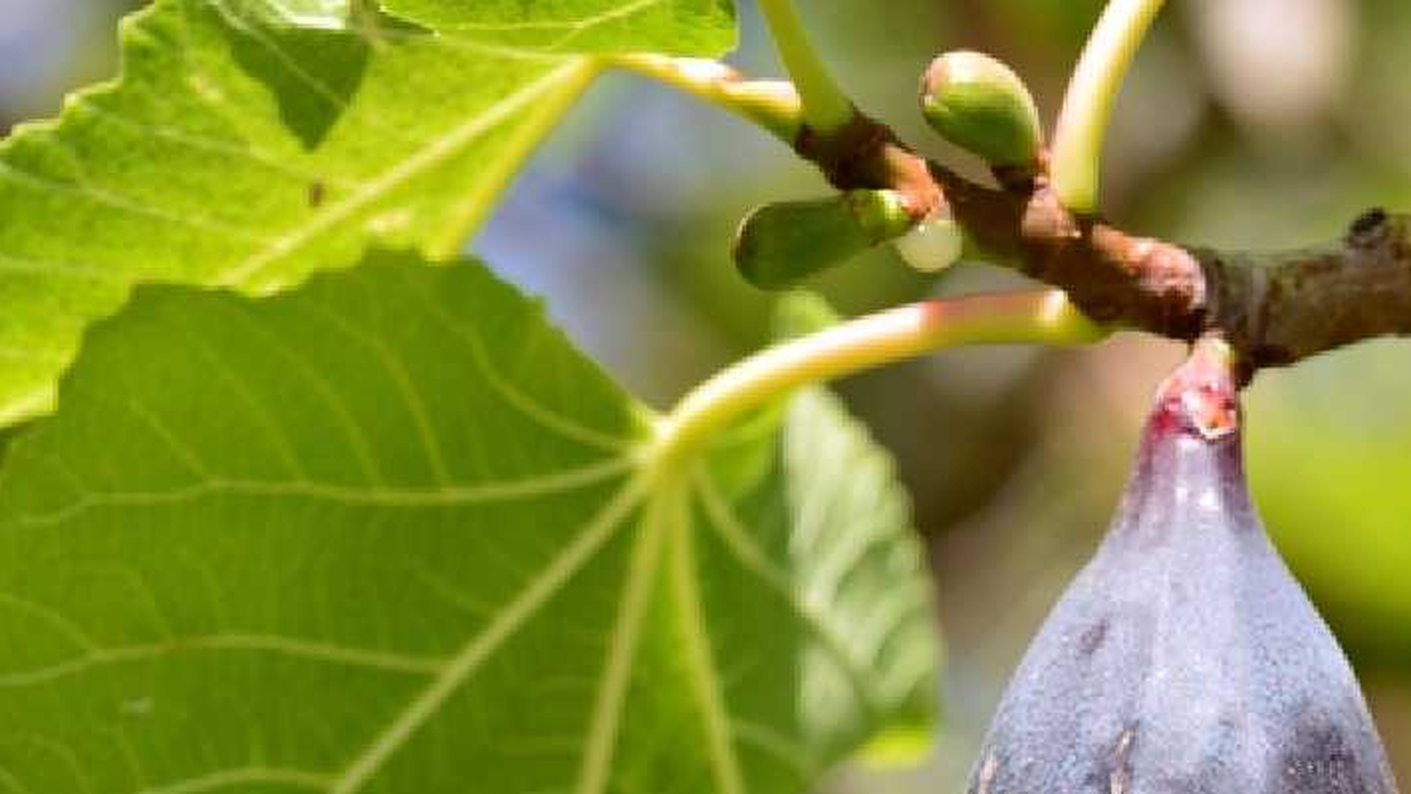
- the fig stem seen at (870, 354) how wide
- 0.004 m.
- Determine the distance from the fig stem seen at (870, 354) to the small green fig seen at (814, 235).
- 0.030 m.
- how long the small green fig seen at (814, 235) in real life
- 0.014 m.
- What's the depth of the fig stem seen at (870, 354) in this frame?
- 0.390 m.
